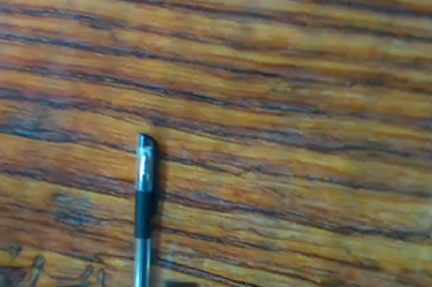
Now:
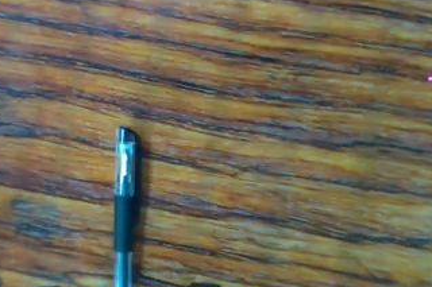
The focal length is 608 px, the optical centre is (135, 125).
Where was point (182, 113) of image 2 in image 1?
[194, 122]
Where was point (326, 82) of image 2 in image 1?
[321, 94]
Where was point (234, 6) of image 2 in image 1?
[240, 28]
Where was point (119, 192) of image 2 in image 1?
[139, 188]
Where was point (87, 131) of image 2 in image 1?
[113, 136]
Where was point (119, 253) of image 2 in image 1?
[139, 241]
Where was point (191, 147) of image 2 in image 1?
[201, 150]
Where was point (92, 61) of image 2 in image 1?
[118, 77]
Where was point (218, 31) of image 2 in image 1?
[225, 51]
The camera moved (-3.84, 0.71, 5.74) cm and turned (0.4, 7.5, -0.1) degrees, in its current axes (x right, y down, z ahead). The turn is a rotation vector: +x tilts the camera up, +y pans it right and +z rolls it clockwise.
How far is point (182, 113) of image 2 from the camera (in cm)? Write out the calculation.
Match in image 1: (194, 122)
Lens distortion: small
Corrected for the turn = (194, 122) rotated by (-0.4, -7.5, 0.1) degrees = (114, 126)
Parallax in x = 114 - 182 = -68 px
Pixels from centre = 114 - 135 = -21 px
Depth = (focal length * move right - pixels from centre * move ahead) / parallax = (608 * (-3.84) - (-21) * 5.74) / (-68) = (-2334.72 - (-120.54)) / (-68) = -2214.18 / (-68) = 32.6 cm
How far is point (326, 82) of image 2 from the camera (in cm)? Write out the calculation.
Match in image 1: (321, 94)
Lens distortion: small
Corrected for the turn = (321, 94) rotated by (-0.4, -7.5, 0.1) degrees = (237, 99)
Parallax in x = 237 - 326 = -89 px
Pixels from centre = 237 - 135 = 102 px
Depth = (focal length * move right - pixels from centre * move ahead) / parallax = (608 * (-3.84) - 102 * 5.74) / (-89) = (-2334.72 - 585.48) / (-89) = -2920.2 / (-89) = 32.8 cm
